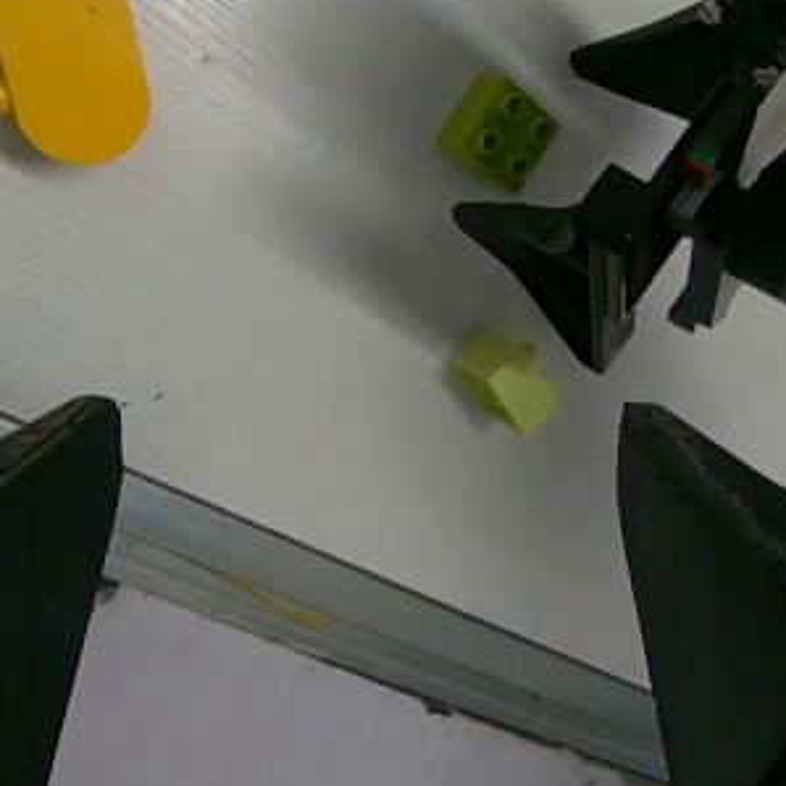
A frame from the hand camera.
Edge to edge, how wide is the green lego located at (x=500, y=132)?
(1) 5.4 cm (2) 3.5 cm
2
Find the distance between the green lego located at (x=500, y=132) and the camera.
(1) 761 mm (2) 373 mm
2
